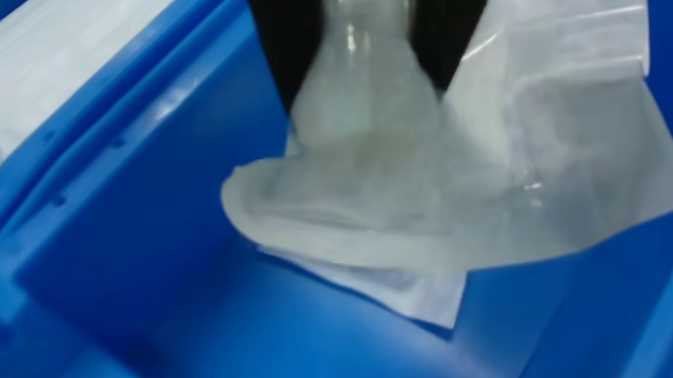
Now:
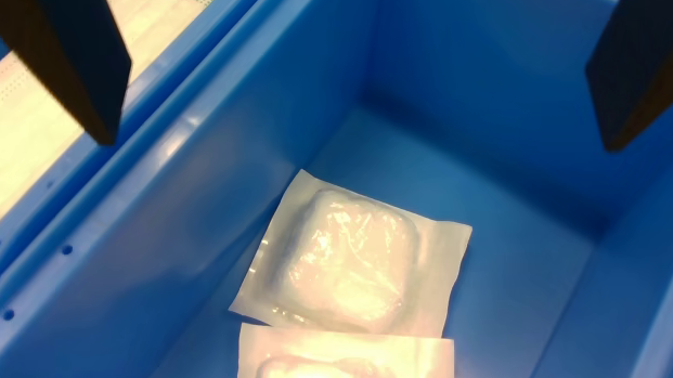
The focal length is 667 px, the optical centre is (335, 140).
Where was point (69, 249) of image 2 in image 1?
[121, 143]
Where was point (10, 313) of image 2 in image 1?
[62, 200]
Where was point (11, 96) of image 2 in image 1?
[51, 26]
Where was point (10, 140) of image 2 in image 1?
[49, 67]
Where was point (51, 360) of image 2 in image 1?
[96, 255]
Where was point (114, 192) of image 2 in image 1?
[164, 93]
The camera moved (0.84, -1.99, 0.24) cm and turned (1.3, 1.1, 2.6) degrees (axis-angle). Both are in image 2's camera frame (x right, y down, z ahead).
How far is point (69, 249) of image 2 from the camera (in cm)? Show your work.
Same point in image 1: (121, 143)
Lens distortion: small
With the camera's turn undone = (121, 143) rotated by (-1.3, -1.1, -2.6) degrees = (107, 168)
Shift in y = 168 - 249 = -81 px
Pixels from centre = 168 - 140 = 28 px
Depth = (focal length · move down - pixels from centre · move ahead) / shift = (667 · (-1.99) - 28 · 0.24) / (-81) = (-1327.33 - 6.72) / (-81) = -1334.05 / (-81) = 16.5 cm
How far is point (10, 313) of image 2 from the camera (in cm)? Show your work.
Same point in image 1: (62, 200)
Lens distortion: small
With the camera's turn undone = (62, 200) rotated by (-1.3, -1.1, -2.6) degrees = (50, 229)
Shift in y = 229 - 313 = -84 px
Pixels from centre = 229 - 140 = 89 px
Depth = (focal length · move down - pixels from centre · move ahead) / shift = (667 · (-1.99) - 89 · 0.24) / (-84) = (-1327.33 - 21.36) / (-84) = -1348.69 / (-84) = 16.1 cm
